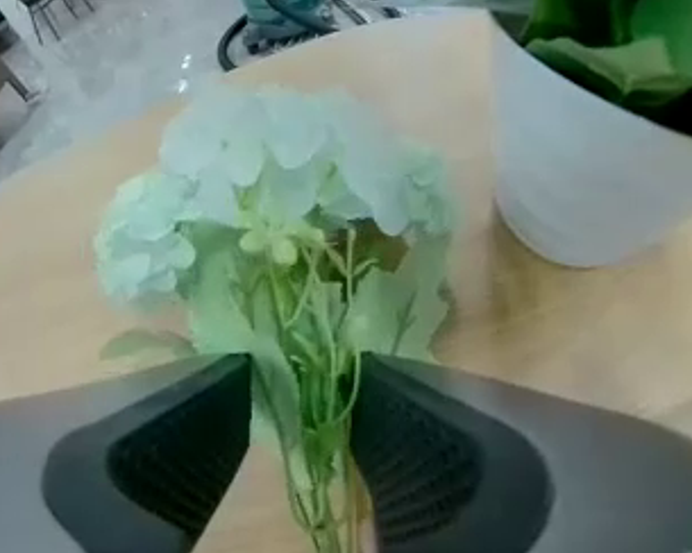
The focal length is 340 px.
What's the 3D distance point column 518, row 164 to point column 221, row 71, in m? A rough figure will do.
Somewhere around 1.25 m.
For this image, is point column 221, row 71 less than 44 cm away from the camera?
nope
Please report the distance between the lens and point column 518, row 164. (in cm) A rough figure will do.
12 cm from the camera.
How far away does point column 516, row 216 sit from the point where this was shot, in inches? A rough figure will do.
6 in.
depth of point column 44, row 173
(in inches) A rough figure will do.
Looks like 10 in.
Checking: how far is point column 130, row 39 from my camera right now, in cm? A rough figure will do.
136 cm, roughly.
